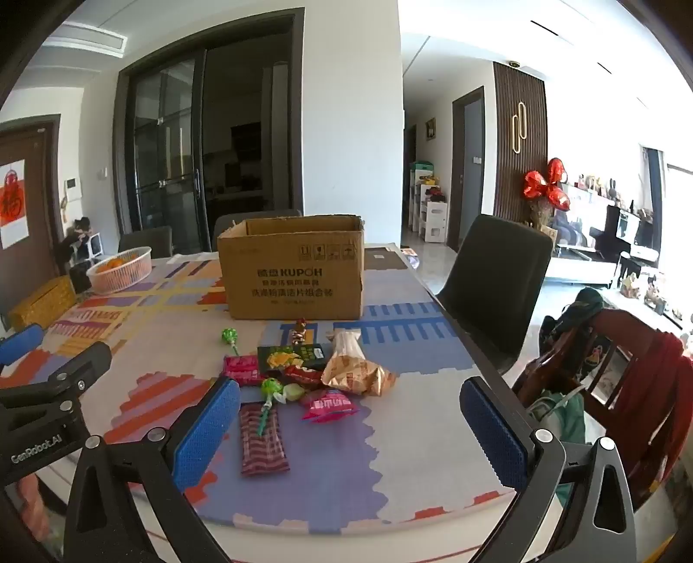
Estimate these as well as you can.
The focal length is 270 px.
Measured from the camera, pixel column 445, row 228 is 360.8 centimeters away.
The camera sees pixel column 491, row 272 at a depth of 75.9 centimeters.
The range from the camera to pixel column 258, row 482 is 19.0 centimeters.
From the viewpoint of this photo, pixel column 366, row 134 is 135.0 centimeters away.
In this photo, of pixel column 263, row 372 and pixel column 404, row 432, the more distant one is pixel column 263, row 372.
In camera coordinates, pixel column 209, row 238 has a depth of 172.6 centimeters.
